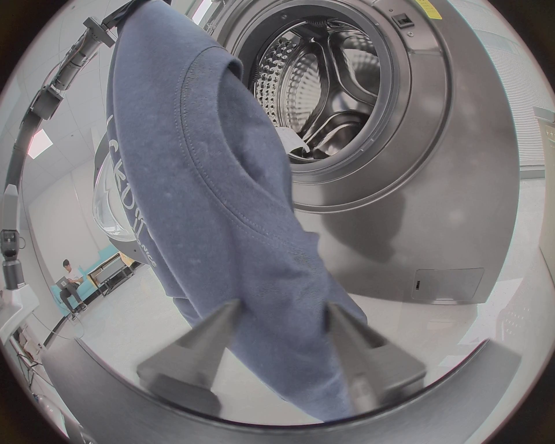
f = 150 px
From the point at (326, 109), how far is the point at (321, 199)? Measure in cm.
35.2 centimetres
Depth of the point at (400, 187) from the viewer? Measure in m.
0.165 metres
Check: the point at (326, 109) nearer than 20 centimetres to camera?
nope
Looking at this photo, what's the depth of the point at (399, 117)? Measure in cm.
12.7 centimetres
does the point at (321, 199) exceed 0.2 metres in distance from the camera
yep
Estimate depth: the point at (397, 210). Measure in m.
0.180 metres
